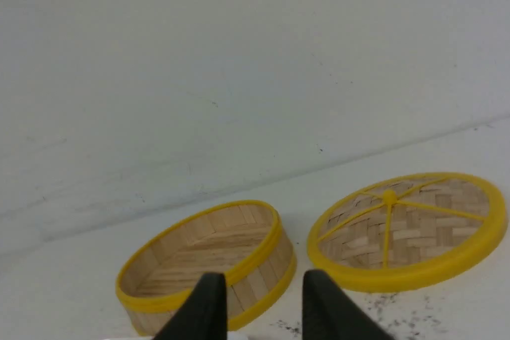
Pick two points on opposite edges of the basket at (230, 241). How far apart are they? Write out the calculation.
Actual size ~ 20.8 cm
Edge pixels: (127, 311), (288, 239)
Apparent size = sqrt((288 - 127)**2 + (311 - 239)**2) = 176 px
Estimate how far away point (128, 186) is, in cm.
102.1
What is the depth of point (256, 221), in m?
0.655
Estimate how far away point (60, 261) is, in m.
0.951
